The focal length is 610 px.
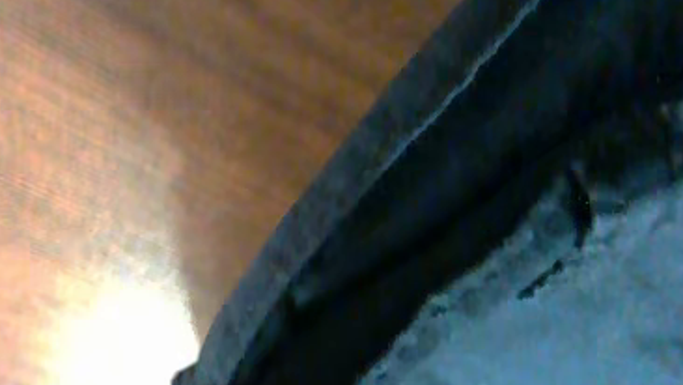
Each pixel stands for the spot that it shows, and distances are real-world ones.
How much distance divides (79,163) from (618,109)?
0.374 ft

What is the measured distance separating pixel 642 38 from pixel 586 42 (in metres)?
0.013

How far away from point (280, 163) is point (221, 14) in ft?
0.109

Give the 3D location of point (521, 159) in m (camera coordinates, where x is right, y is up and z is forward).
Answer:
(0.038, 0.007, 0.139)

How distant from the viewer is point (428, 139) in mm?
129

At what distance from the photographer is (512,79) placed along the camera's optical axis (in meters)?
0.129

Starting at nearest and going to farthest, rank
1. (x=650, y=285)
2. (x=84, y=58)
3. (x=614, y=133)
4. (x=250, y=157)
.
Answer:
(x=84, y=58), (x=250, y=157), (x=614, y=133), (x=650, y=285)

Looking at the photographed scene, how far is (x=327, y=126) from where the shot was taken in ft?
0.401

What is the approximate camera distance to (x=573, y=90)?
0.137 meters

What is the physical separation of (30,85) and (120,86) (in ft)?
0.052

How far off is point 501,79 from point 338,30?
37 mm

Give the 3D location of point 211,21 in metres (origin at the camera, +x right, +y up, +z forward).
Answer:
(-0.023, 0.030, 0.105)

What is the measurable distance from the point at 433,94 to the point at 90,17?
66mm

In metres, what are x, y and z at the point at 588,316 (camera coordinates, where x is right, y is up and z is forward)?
(0.066, -0.034, 0.176)

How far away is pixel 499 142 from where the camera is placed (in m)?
0.136

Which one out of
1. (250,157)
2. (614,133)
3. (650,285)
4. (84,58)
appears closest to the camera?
(84,58)

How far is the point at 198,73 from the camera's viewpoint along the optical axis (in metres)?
0.109

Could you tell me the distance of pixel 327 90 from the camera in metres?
0.118

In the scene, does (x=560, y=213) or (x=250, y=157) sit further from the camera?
(x=560, y=213)

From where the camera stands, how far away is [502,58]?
12.6 cm

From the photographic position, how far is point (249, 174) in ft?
0.407

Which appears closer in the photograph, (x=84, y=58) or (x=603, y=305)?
(x=84, y=58)
